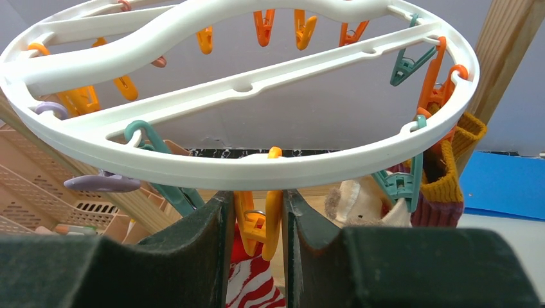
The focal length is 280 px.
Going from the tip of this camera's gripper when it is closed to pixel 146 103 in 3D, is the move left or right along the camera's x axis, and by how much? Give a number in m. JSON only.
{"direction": "left", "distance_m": 0.054}

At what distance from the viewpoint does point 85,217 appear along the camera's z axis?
0.702 m

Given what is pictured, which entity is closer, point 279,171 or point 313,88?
point 279,171

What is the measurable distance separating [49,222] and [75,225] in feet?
0.213

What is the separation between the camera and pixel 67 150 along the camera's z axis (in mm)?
118

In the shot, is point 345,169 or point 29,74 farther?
point 29,74

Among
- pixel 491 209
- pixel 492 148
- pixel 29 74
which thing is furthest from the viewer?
pixel 492 148

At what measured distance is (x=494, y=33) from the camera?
23.2 cm

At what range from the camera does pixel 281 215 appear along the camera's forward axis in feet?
0.425

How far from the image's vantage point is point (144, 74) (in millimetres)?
716

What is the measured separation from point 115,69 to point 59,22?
7.9 centimetres

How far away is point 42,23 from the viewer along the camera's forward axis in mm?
208

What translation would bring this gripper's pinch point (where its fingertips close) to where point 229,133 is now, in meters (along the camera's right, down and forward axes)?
(-0.116, -0.083, 0.647)

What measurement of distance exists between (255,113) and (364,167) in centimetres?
61.4

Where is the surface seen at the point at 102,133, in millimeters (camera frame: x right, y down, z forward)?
(-75, -10, 122)

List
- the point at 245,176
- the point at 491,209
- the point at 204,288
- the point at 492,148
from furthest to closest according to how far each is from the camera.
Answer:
1. the point at 492,148
2. the point at 491,209
3. the point at 245,176
4. the point at 204,288

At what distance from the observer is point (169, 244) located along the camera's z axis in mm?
69

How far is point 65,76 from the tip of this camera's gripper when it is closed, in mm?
137

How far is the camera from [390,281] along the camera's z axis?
0.030m

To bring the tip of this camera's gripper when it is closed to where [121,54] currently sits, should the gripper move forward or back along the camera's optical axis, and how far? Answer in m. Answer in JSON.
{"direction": "forward", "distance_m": 0.032}

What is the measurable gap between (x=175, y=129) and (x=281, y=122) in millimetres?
335

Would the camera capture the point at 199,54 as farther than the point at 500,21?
Yes

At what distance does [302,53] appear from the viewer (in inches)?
23.04

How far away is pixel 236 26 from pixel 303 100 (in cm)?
22.0

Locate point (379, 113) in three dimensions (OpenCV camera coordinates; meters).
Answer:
(0.246, -0.101, 0.643)

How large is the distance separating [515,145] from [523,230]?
22.0 cm

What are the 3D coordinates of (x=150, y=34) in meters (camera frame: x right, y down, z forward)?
(-0.082, -0.082, 0.185)
